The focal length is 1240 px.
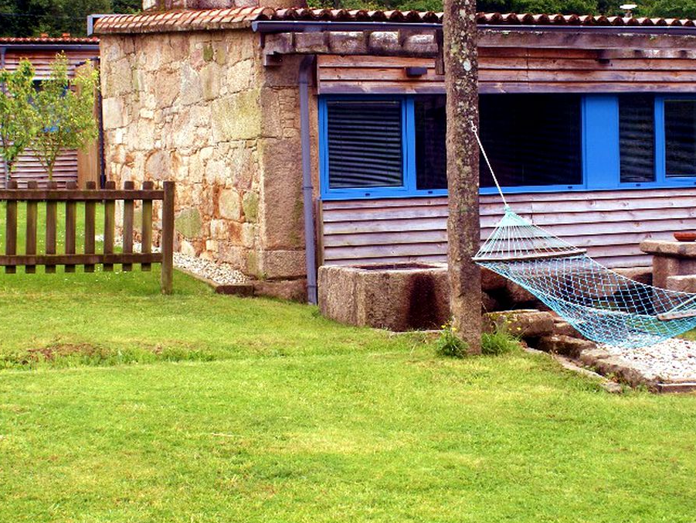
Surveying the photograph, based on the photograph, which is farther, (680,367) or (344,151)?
(344,151)

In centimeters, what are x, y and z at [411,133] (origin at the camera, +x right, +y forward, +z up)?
(72, 1404, 145)

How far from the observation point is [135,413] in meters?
7.05

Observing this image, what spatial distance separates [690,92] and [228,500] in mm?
11684

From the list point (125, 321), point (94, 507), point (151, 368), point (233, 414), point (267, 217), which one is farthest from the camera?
point (267, 217)

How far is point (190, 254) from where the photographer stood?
16072 mm

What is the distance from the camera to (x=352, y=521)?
5236 mm

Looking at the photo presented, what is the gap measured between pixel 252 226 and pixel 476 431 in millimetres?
7279

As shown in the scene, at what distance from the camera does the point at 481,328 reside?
9.71 m

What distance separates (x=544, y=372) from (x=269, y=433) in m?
2.76

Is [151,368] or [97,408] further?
[151,368]

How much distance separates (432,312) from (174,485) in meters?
5.70

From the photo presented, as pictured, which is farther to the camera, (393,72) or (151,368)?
(393,72)

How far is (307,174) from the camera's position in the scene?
530 inches

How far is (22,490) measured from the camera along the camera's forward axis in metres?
5.56

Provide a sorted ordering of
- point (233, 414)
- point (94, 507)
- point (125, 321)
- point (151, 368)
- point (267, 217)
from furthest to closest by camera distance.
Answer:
point (267, 217) → point (125, 321) → point (151, 368) → point (233, 414) → point (94, 507)

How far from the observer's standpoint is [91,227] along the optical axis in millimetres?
12359

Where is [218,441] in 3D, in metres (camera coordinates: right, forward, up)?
(-0.67, 6.47, -0.94)

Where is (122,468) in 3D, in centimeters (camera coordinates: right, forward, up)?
(-108, 594, -99)

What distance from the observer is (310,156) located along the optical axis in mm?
13473

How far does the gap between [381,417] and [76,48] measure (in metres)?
21.8

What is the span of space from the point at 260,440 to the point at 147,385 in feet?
5.24

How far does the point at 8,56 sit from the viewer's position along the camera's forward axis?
93.4ft
